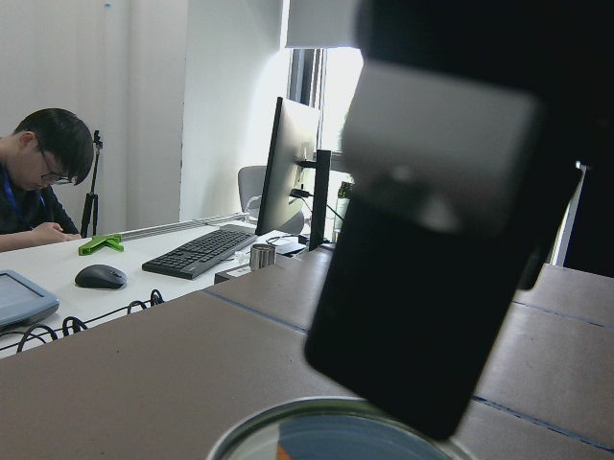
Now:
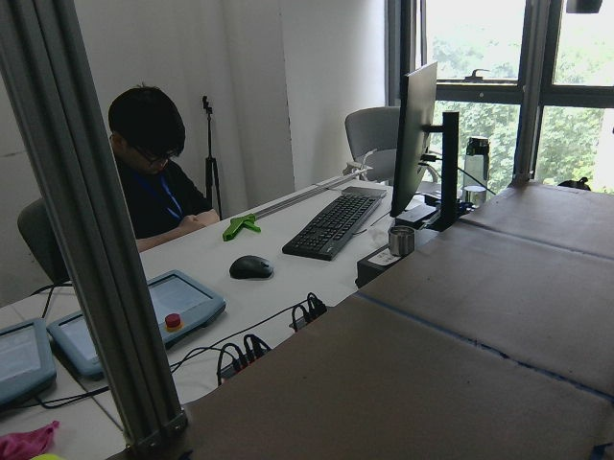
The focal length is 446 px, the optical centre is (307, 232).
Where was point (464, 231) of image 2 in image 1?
[323, 254]
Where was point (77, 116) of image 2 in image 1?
out of view
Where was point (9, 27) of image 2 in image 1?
out of view
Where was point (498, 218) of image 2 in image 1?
hidden
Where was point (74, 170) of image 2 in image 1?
out of view
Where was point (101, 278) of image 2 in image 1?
out of view
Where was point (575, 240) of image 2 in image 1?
hidden
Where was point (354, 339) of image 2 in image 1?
[185, 323]
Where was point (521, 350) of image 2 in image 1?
hidden
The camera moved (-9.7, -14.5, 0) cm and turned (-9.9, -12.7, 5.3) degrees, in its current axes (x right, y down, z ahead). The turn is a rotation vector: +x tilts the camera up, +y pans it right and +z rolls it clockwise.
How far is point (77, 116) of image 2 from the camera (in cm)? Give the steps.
Same point in image 1: out of view, so can't triangulate
Depth by eye ~ 38.5 cm
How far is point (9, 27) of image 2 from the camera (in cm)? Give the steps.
Same point in image 1: out of view, so can't triangulate
Depth by eye ~ 34.2 cm
